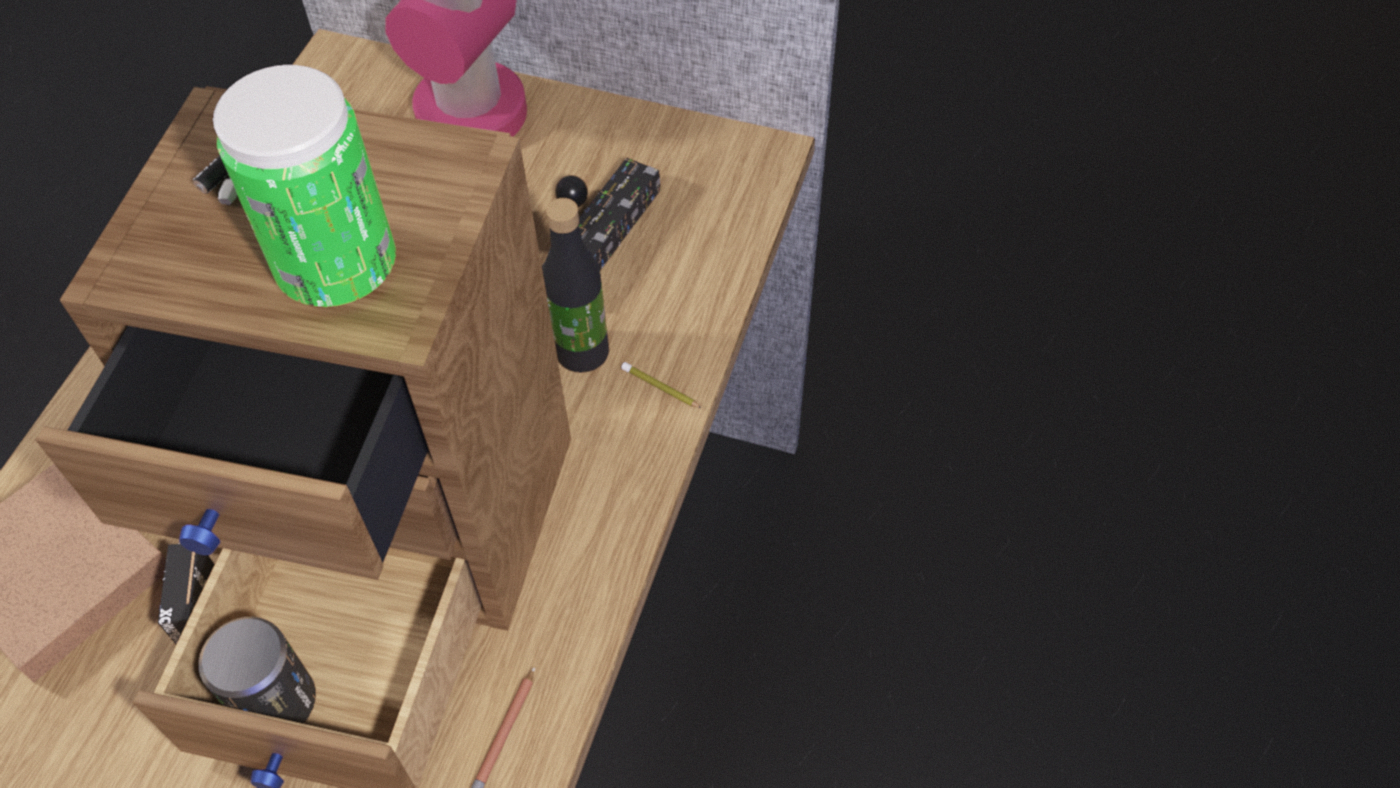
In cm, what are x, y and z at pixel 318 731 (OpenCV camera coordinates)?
(-31.2, 27.6, 107.6)

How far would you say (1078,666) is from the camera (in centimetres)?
203.8

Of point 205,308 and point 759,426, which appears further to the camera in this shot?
point 759,426

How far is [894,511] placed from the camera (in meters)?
2.20

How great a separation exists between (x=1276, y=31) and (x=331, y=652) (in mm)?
2489

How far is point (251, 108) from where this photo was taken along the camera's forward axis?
835 mm

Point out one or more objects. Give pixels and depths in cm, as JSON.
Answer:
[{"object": "plug", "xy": [227, 192], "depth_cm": 99.2}, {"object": "pen", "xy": [503, 731], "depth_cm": 120.8}]

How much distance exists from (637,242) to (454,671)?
1.866 feet

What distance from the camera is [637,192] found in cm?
154.6

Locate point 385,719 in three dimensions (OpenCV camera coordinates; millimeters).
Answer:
(-288, 298, 1205)

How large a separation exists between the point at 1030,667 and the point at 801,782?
40.4 cm

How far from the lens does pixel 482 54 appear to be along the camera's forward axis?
5.120ft

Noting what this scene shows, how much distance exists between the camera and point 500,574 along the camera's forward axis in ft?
3.97

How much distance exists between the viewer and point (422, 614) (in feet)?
4.14

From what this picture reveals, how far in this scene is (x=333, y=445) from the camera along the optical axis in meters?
1.04

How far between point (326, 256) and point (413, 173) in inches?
5.79

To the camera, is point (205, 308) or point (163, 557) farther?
point (163, 557)

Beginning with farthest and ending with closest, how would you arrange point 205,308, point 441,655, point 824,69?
1. point 824,69
2. point 441,655
3. point 205,308
